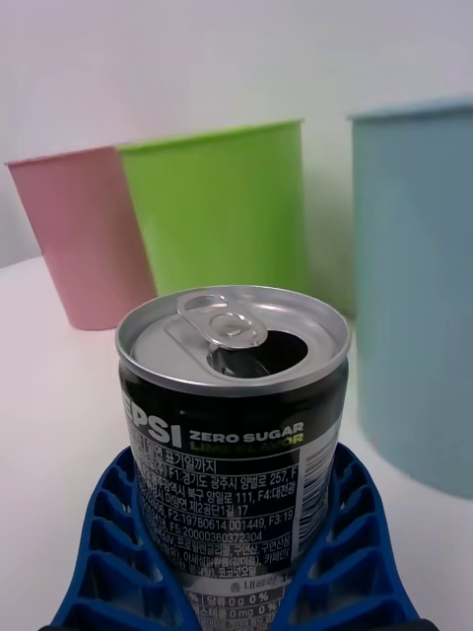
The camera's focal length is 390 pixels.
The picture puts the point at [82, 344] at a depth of forty-nine centimetres.
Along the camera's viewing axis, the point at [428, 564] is twenty-one centimetres out.
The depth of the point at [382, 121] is eighteen centimetres.
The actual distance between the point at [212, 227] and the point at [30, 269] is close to sixty-nine centimetres.
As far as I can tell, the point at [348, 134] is thirty-eight centimetres from the camera.
